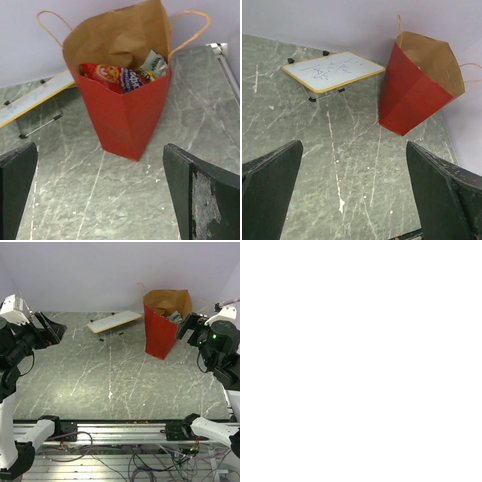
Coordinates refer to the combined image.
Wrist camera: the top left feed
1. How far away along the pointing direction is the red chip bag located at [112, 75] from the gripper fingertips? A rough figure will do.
36 centimeters
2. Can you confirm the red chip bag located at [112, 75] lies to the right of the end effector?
yes
